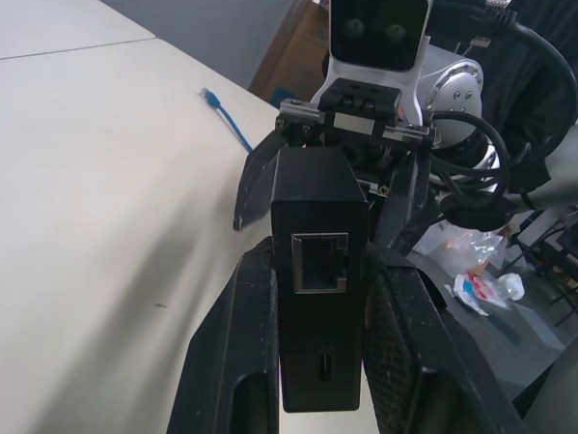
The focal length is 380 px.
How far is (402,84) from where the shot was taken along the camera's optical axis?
177 millimetres

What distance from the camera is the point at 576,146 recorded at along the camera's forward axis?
29.6cm

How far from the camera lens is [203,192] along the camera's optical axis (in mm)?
347

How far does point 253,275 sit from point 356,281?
2.2cm

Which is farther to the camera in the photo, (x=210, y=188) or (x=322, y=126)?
(x=210, y=188)

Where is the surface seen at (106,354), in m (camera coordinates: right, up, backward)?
(-0.088, -0.067, -0.182)

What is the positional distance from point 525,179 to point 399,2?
222 mm

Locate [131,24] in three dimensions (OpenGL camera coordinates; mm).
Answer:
(-246, 301, -590)

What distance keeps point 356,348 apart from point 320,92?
0.146 metres

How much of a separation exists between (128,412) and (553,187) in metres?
0.334

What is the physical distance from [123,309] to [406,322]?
183mm

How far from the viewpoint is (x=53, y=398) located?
6.07 inches

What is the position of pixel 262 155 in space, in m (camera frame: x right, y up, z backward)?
(-0.013, 0.031, -0.192)

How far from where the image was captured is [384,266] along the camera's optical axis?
3.25 inches

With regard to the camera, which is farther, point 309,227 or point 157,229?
point 157,229

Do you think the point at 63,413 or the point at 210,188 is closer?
the point at 63,413

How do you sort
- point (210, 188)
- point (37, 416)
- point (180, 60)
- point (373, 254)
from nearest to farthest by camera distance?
point (373, 254)
point (37, 416)
point (210, 188)
point (180, 60)

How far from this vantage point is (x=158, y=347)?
201 millimetres

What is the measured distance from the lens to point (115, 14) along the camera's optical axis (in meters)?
0.584

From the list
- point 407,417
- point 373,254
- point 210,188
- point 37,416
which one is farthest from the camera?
point 210,188

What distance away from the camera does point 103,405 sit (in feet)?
0.535

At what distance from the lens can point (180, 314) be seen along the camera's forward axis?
226 mm

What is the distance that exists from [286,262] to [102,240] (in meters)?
0.193
